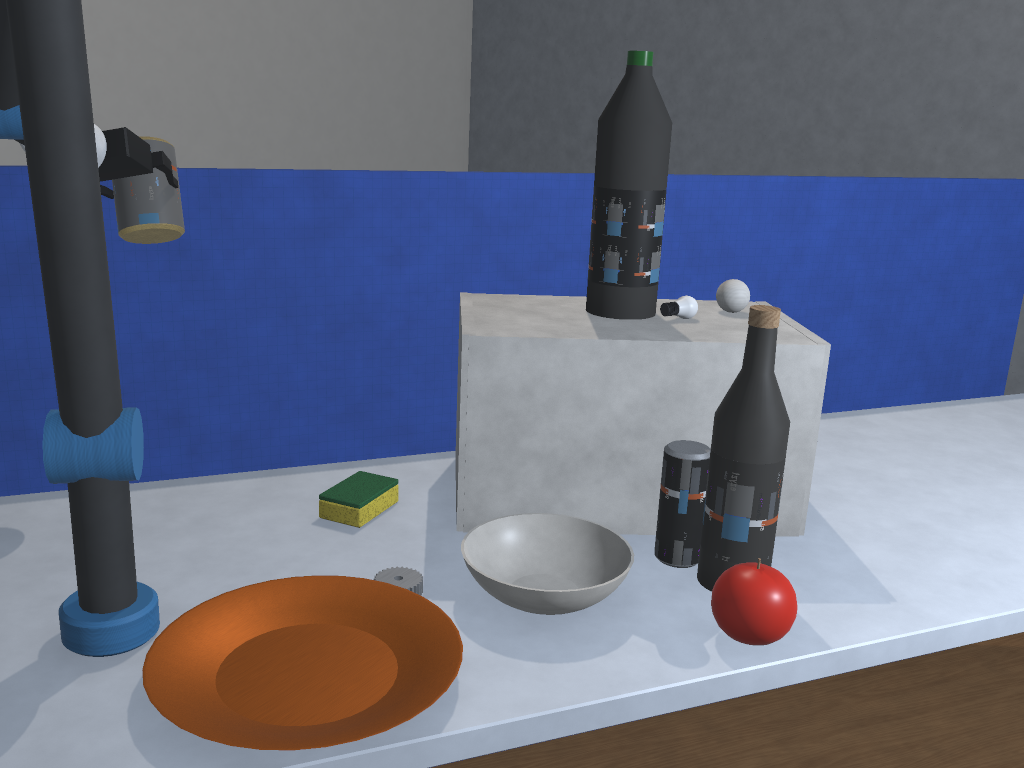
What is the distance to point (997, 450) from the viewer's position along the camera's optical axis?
1.487 metres

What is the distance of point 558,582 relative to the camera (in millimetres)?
1013

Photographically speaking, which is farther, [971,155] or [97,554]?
[971,155]

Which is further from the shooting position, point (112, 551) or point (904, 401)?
point (904, 401)

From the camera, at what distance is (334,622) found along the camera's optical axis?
91.7 cm

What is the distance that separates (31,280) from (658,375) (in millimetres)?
787

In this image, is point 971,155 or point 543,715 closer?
point 543,715

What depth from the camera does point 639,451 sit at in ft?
3.648

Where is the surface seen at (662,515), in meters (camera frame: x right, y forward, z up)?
(0.165, 1.059, -0.145)

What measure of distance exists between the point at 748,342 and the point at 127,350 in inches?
31.85

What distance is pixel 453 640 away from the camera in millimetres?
861

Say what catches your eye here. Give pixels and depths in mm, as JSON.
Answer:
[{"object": "bowl", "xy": [547, 561], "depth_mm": 1045}]

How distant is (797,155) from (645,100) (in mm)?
3002

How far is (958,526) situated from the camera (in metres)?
1.205

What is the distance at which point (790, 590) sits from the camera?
0.900 meters

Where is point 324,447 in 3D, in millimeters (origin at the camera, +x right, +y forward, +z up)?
(-276, 1419, -94)

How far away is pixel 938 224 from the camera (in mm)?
1745

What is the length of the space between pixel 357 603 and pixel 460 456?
231 mm
